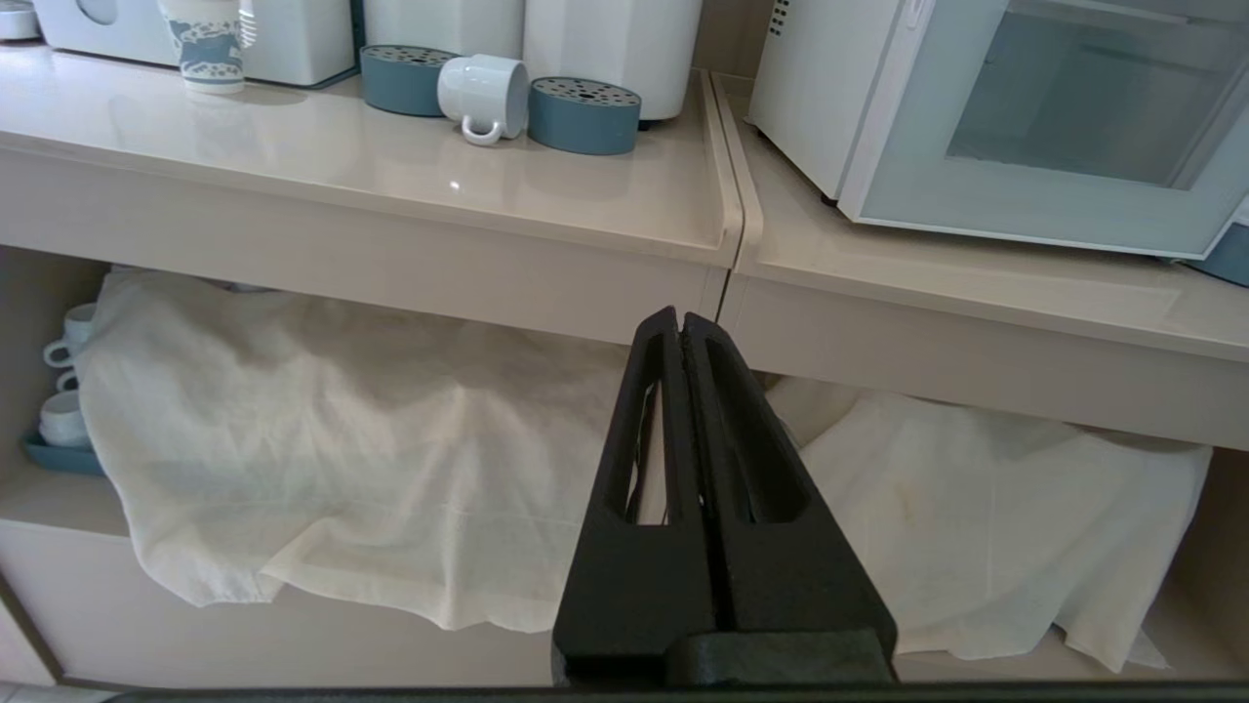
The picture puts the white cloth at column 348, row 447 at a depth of 760 millimetres.
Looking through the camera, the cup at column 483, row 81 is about 607 millimetres away.
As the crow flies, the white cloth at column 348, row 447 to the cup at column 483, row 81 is 446 millimetres.
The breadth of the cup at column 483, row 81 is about 87 millimetres.
